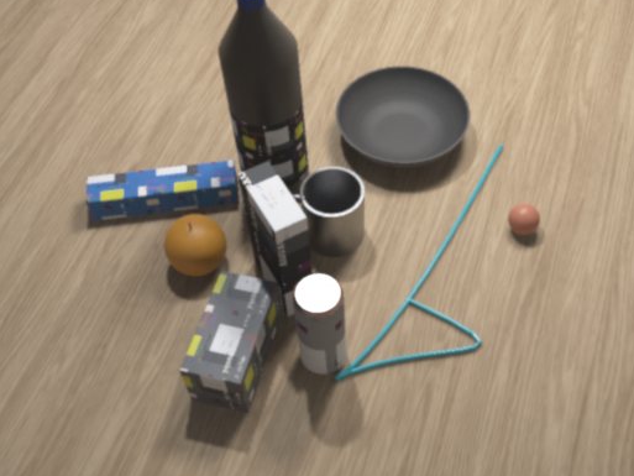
**Question:** The mug at [333, 199] is how far from the camera? Roughly is fine. Spell it out.
**Answer:** One thousand seventy-seven millimetres.

**Question:** Estimate how far from the lens the box at [162, 189] is. Roughly is fine. Spell it out.
**Answer:** One thousand eighty-two millimetres.

**Question:** Which is further off, the surface at [362, 115] or the surface at [178, 221]?
**Answer:** The surface at [362, 115].

**Question:** How far away from the viewer does the ball at [524, 219] sit? Roughly is fine. Spell it out.
**Answer:** One thousand twenty-nine millimetres.

**Question:** Please report the distance between the lens and the surface at [221, 50]. Roughly is fine. Spell it out.
**Answer:** Nine hundred thirty millimetres.

**Question:** Compare the surface at [496, 92] with the surface at [268, 66]: which one is closer to the camera?
**Answer:** The surface at [268, 66].

